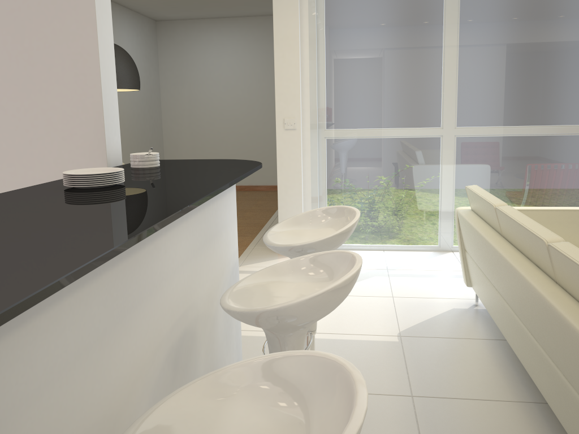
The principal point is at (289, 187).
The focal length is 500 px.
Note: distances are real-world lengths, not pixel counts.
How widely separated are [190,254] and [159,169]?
73 centimetres

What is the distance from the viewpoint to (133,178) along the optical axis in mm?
1997

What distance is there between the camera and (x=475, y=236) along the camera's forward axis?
3.10 m

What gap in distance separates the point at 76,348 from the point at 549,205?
16.4 ft

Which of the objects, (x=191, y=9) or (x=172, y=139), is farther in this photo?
(x=172, y=139)

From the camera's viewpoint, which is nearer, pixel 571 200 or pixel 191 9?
pixel 571 200

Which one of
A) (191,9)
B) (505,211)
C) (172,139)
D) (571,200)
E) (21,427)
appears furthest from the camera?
(172,139)

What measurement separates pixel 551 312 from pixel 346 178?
3.40 m

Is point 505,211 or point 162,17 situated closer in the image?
point 505,211

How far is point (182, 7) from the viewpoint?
8.16 m

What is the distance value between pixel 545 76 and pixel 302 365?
187 inches

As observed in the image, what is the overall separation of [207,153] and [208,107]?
885mm

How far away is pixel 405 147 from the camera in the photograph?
5083 mm

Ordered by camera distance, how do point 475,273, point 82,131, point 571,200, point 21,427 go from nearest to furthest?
1. point 21,427
2. point 82,131
3. point 475,273
4. point 571,200

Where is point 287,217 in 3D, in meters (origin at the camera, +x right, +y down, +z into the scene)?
(-0.02, 0.31, 5.19)

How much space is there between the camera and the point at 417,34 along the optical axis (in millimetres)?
4905

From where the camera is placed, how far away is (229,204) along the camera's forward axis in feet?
7.39

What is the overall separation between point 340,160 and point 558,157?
2.13 metres

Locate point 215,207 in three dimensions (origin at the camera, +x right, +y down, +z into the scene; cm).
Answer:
(-30, 8, 202)

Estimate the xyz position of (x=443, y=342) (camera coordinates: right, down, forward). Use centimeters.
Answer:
(97, 98, 316)

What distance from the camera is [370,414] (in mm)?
2430

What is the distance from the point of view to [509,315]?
259 cm

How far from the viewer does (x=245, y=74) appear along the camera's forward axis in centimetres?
922
